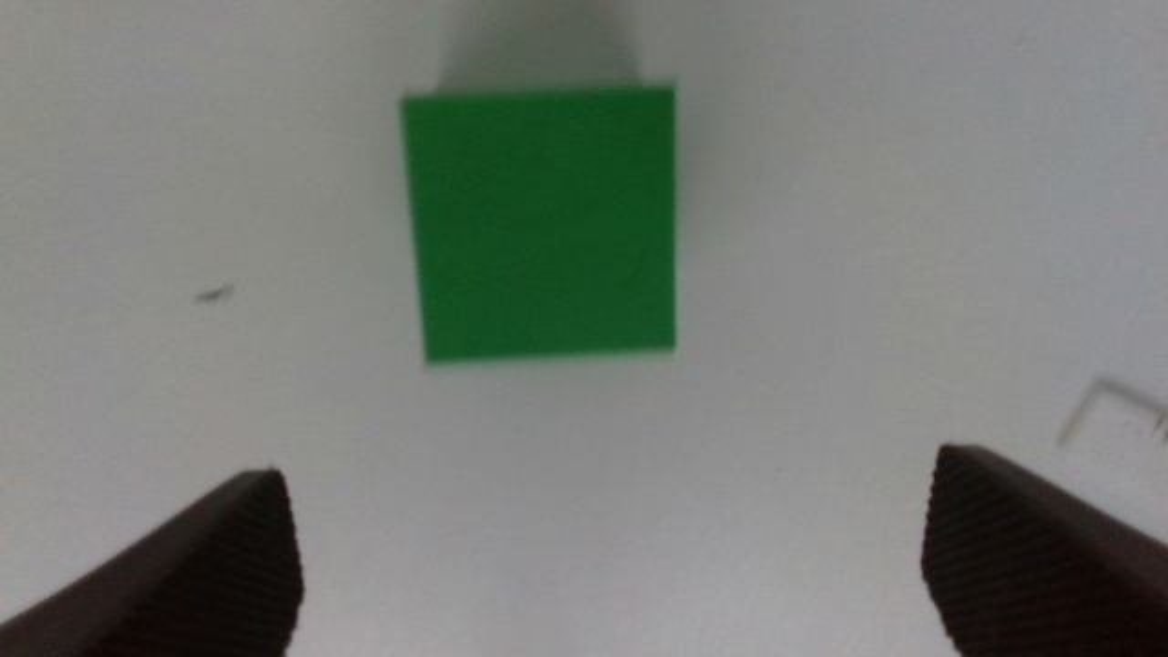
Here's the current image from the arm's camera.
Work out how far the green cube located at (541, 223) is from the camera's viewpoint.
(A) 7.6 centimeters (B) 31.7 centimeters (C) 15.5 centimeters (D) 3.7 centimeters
(C) 15.5 centimeters
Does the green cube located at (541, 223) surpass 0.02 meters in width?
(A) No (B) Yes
(B) Yes
